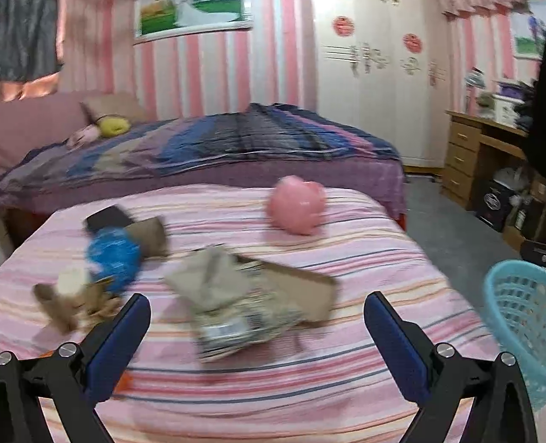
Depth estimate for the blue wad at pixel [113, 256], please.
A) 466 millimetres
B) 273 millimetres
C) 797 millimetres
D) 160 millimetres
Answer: B) 273 millimetres
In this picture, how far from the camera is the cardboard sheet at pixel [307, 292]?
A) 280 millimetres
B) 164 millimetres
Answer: A) 280 millimetres
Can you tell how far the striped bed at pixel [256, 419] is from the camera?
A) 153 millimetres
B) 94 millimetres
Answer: A) 153 millimetres
